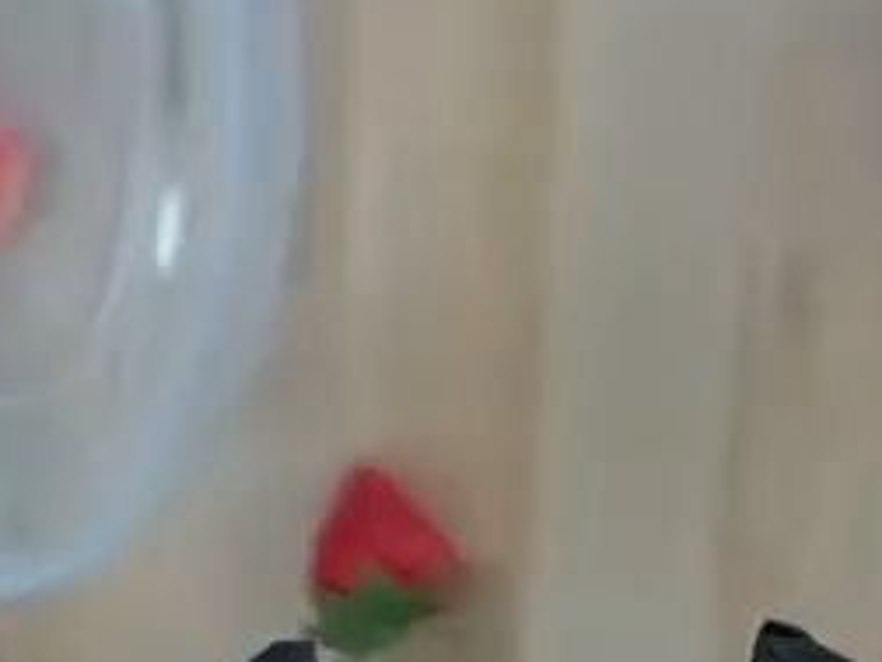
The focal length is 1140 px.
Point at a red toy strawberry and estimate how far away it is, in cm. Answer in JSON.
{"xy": [383, 562], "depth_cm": 23.6}
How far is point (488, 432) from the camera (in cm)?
25.7
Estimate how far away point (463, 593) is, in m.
0.266
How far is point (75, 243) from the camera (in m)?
0.247
